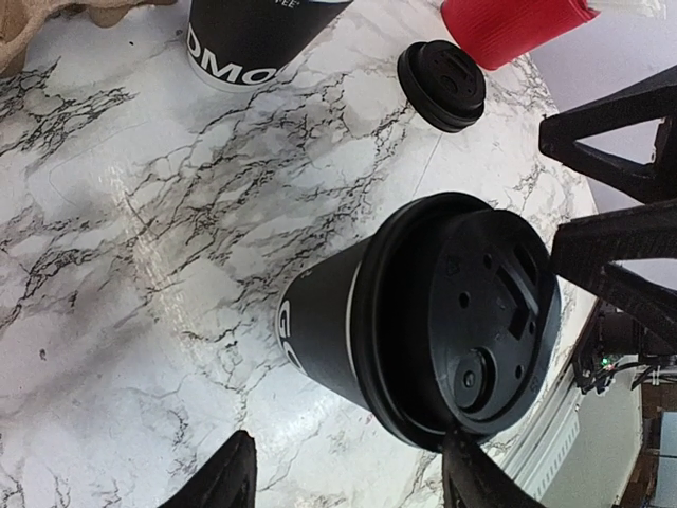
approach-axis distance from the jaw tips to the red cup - 310 millimeters
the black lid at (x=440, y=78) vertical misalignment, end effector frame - up: 114 millimeters
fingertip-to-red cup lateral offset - right: 159 millimeters
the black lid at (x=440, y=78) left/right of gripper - right
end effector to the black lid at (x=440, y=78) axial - 236 millimeters
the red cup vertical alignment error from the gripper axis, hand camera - up: 182 millimeters
